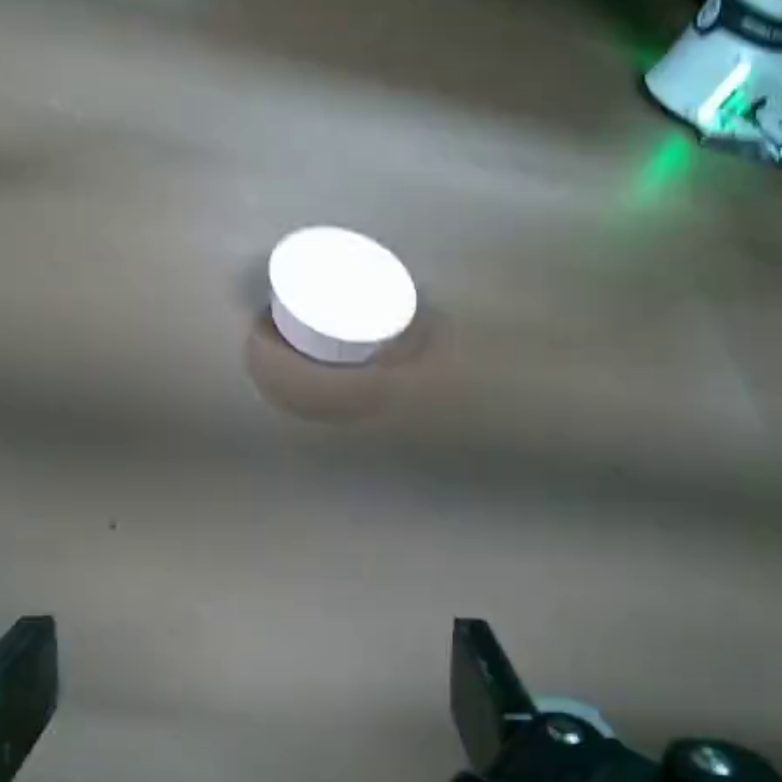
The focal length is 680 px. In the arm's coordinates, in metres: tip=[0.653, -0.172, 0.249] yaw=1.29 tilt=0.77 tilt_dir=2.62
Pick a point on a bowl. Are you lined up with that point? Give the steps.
Bowl: pixel (338, 293)
Going straight down, the gripper lands at: (180, 767)
Error right in the picture ~ 0.084 m
Error up in the picture ~ 0.324 m
Picture right, in the arm's axes = (cos(yaw), sin(yaw)) = (cos(1.29), sin(1.29)) = (0.277, 0.961)
Picture up, in the arm's axes = (-sin(yaw), cos(yaw)) = (-0.961, 0.277)
Move = error right * picture right + error up * picture up = 0.084 * (0.277, 0.961) + 0.324 * (-0.961, 0.277) = (-0.288, 0.170) m
Target = tip + move = (0.653, -0.172) + (-0.288, 0.170) = (0.365, -0.002) m
Distance to move = sqrt((-0.288)**2 + 0.170**2) = 0.334 m
Lined up (within 0.02 m)? 0.334 >= 0.02, so no
